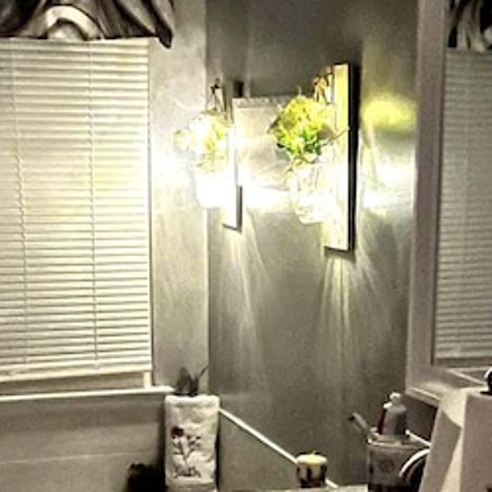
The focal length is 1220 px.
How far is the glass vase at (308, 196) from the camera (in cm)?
259.2
